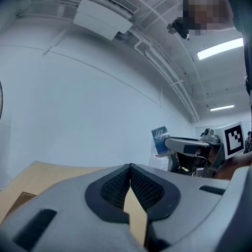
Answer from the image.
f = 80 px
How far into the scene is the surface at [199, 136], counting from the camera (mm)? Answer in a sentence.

The surface at [199, 136] is at a depth of 3566 millimetres.

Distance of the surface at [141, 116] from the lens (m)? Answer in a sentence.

The camera sees the surface at [141, 116] at a depth of 1.48 metres.

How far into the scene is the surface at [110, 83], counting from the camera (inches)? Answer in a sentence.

The surface at [110, 83] lies at roughly 45 inches from the camera.

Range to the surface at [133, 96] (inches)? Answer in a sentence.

The surface at [133, 96] sits 56 inches from the camera.

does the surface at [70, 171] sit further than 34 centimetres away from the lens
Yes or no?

Yes.

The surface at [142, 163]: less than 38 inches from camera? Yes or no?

No.

